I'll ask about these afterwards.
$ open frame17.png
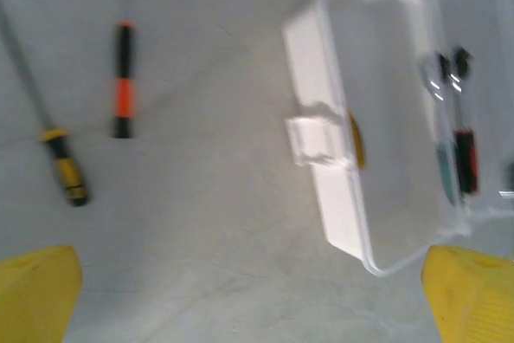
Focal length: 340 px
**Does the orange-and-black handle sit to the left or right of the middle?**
left

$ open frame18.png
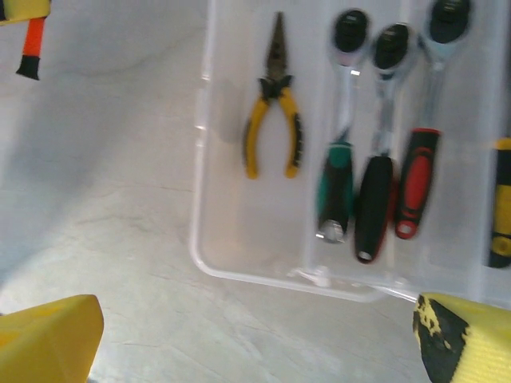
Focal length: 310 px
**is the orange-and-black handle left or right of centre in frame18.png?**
right

